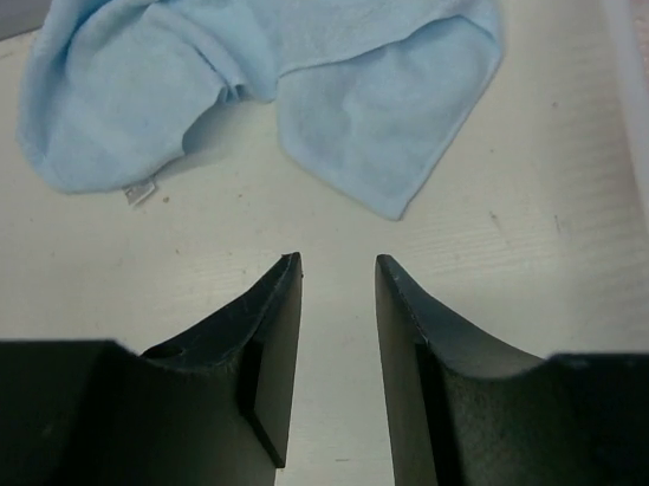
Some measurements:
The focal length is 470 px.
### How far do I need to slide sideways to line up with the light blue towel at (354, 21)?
right by 10 mm

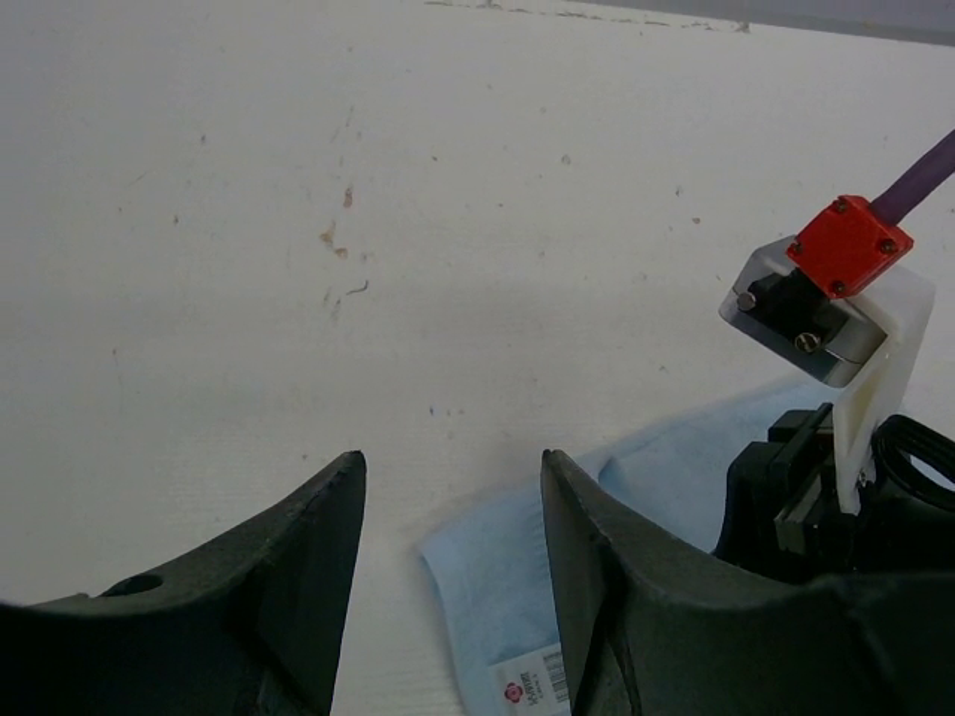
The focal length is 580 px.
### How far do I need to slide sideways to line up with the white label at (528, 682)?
right by 31 mm

